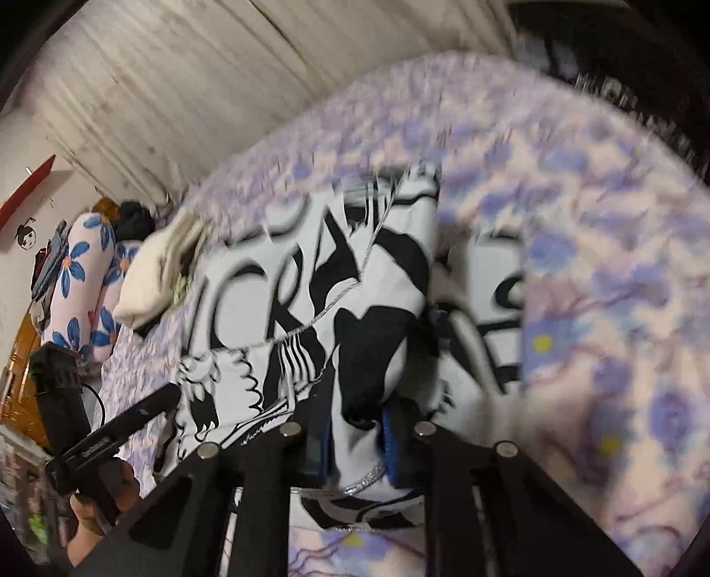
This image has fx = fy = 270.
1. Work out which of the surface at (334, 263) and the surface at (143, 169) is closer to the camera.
The surface at (334, 263)
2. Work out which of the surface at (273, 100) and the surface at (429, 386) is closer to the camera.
The surface at (429, 386)
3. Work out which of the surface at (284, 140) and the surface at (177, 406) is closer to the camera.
The surface at (177, 406)
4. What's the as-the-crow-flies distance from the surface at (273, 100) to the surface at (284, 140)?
512 mm
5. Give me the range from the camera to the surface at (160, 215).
1205 mm
